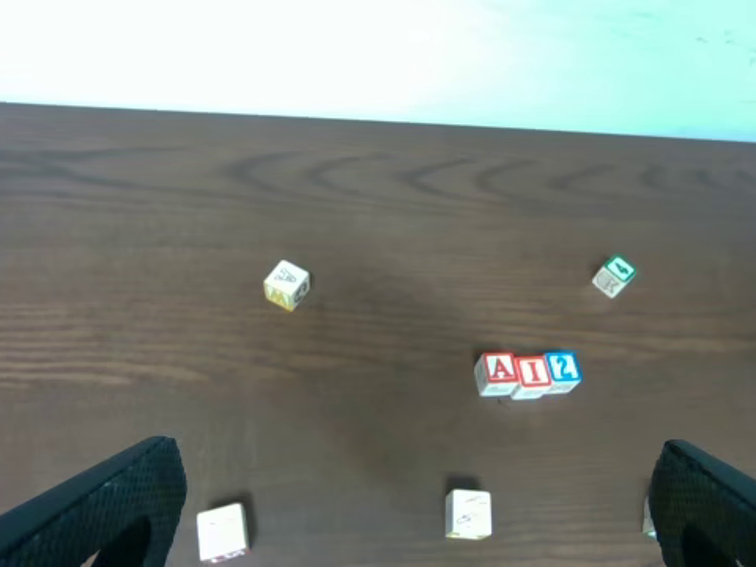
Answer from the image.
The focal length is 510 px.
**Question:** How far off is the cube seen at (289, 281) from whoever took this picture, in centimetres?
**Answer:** 47.0 cm

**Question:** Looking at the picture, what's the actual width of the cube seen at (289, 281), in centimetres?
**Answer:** 3.6 cm

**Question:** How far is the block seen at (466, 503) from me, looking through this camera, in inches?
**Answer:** 15.4 in

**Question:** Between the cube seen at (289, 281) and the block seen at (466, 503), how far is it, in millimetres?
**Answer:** 244 mm

